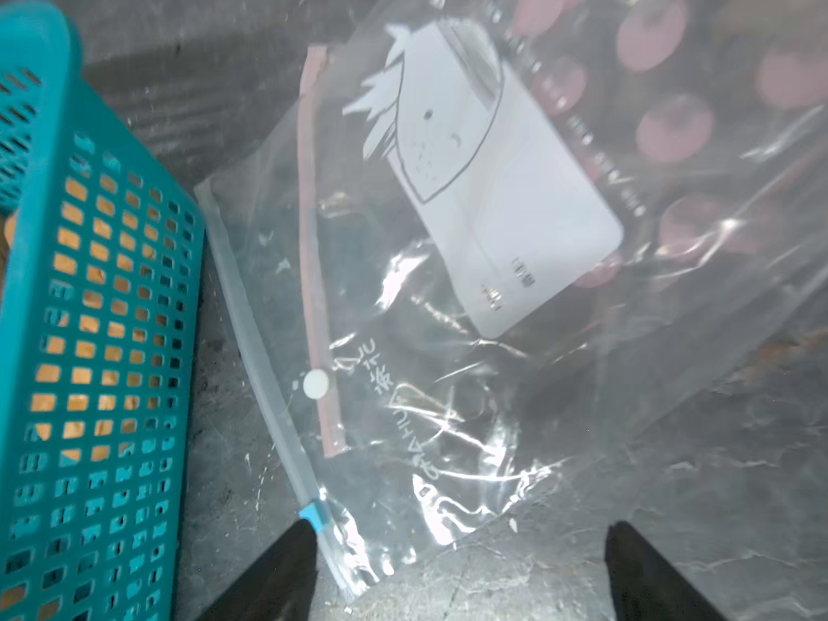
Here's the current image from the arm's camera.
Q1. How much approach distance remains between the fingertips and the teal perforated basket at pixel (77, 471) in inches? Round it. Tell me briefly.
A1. 2 inches along the approach axis.

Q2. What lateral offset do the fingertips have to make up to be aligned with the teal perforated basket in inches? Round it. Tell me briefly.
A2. Maybe 7 inches to the left.

